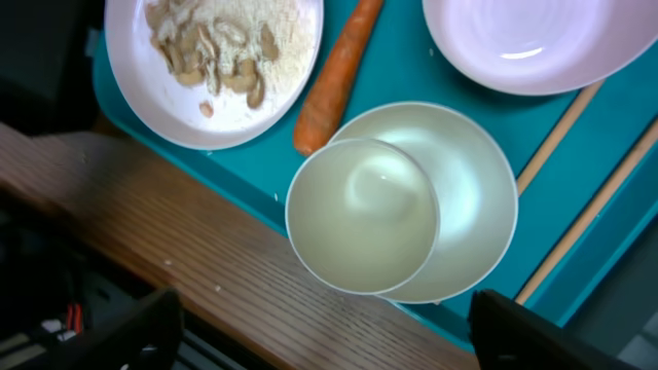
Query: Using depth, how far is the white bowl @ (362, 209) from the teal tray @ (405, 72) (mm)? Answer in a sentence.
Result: The white bowl @ (362, 209) and the teal tray @ (405, 72) are 108 mm apart.
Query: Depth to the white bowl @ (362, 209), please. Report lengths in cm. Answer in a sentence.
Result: The white bowl @ (362, 209) sits 18.8 cm from the camera.
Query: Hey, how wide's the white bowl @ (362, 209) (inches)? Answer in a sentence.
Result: The physical width of the white bowl @ (362, 209) comes out to 3.0 in.
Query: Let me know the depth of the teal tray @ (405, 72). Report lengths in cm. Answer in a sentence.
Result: From the viewpoint of this photo, the teal tray @ (405, 72) is 23.3 cm away.
